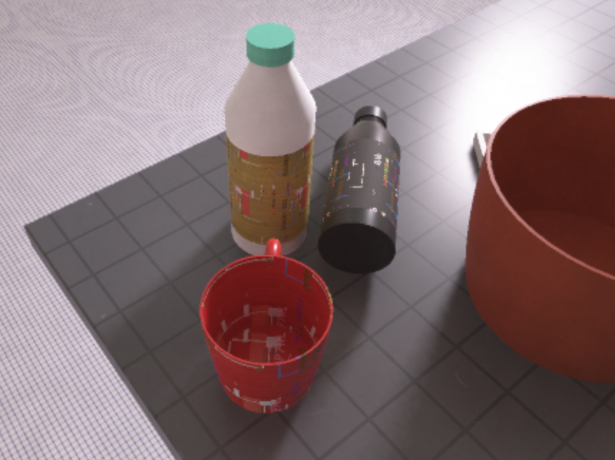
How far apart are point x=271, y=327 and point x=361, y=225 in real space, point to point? 96 mm
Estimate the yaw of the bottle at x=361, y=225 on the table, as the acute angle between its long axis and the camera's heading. 5°
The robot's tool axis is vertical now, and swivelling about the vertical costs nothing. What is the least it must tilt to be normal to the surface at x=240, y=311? 83°
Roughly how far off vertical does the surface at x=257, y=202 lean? 0°
